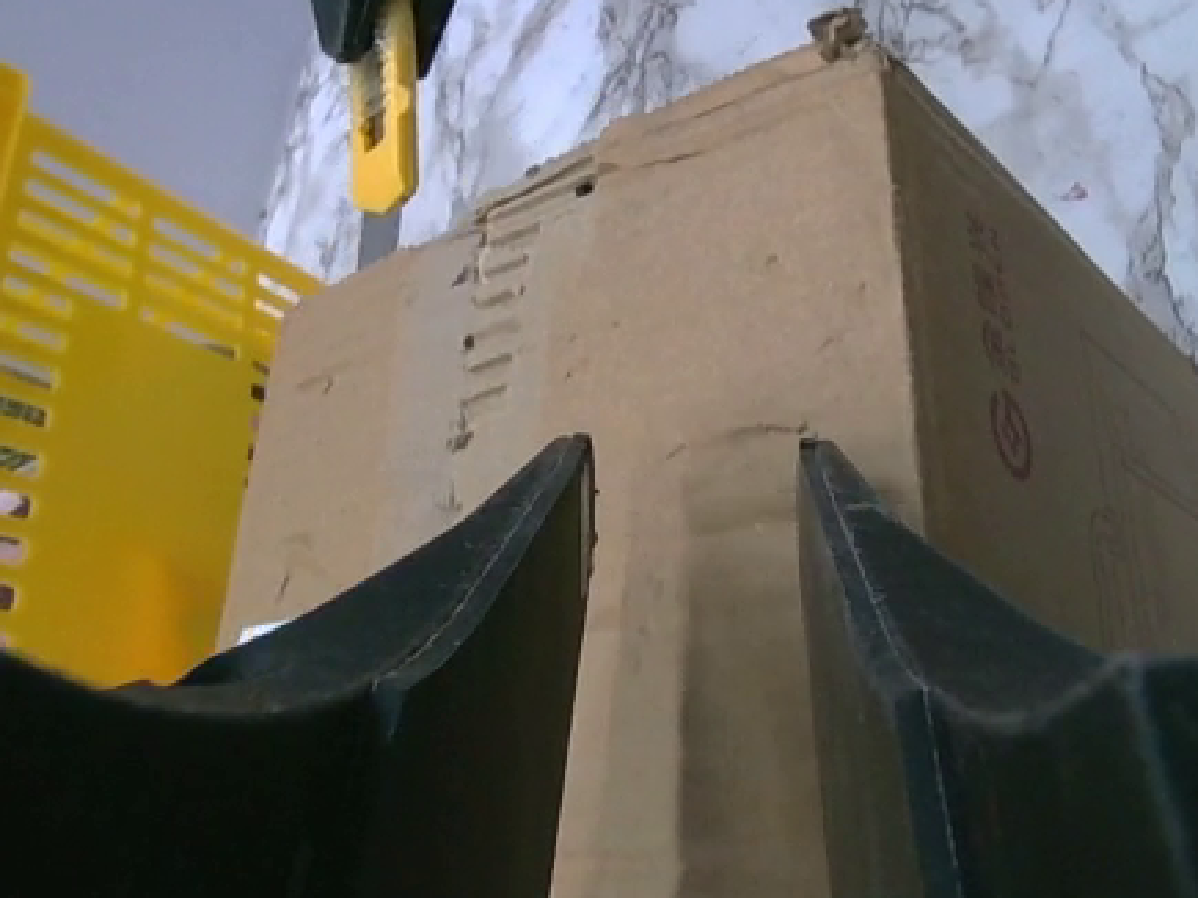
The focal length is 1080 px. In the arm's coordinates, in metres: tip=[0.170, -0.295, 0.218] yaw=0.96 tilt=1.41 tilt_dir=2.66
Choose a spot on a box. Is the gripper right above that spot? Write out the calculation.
Box: pixel (783, 254)
Spot straight below the gripper: (761, 494)
Error right in the image ≈ 0.006 m
Error up in the image ≈ 0.038 m
Image right, in the arm's axes = (cos(yaw), sin(yaw)) = (cos(0.96), sin(0.96)) = (0.574, 0.819)
Image up, in the arm's axes = (-sin(yaw), cos(yaw)) = (-0.819, 0.574)
Move = error right × image right + error up × image up = 0.006 × (0.574, 0.819) + 0.038 × (-0.819, 0.574) = (-0.028, 0.027) m
New position = tip + move = (0.170, -0.295) + (-0.028, 0.027) = (0.142, -0.268) m
Length of the move = √((-0.028)² + 0.027²) = 0.039 m
Lined up (within 0.02 m)? 0.039 ≥ 0.02, so no
